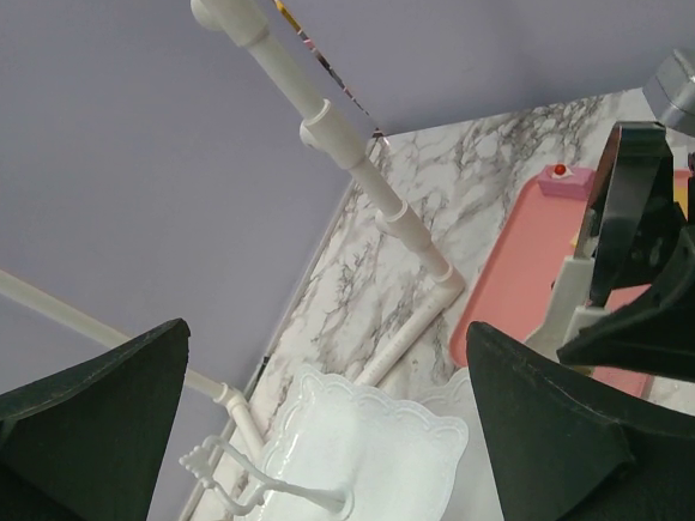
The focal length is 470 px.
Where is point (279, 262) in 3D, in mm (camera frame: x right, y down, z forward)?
(-123, 5, 855)

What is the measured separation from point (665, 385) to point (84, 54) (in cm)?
78.4

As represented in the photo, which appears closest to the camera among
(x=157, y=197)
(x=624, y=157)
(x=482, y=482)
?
(x=624, y=157)

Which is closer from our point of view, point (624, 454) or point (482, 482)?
point (624, 454)

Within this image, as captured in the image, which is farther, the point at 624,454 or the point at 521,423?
the point at 521,423

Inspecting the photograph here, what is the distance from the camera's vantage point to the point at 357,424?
310 millimetres

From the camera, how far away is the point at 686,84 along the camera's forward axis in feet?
0.674

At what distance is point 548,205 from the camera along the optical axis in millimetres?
636

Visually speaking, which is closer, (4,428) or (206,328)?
(4,428)

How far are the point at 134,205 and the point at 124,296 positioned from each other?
0.131 metres

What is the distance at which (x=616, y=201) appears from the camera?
255mm

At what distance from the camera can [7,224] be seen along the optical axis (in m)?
0.569

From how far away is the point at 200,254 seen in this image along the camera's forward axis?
0.747 meters

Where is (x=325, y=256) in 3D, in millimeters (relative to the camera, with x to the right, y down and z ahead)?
(-41, -6, 880)

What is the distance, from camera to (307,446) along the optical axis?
32.2cm

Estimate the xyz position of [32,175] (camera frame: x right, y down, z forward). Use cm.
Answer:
(-39.5, -10.7, 58.7)

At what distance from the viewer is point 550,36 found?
69.4 centimetres

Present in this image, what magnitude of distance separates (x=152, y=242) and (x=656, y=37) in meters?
0.756

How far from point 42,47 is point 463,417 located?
2.159ft

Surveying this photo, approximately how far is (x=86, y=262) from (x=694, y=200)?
661mm

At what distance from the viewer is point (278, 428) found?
0.340 meters

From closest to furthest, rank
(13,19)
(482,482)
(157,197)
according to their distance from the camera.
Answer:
(482,482) → (13,19) → (157,197)

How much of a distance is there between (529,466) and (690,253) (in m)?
0.178
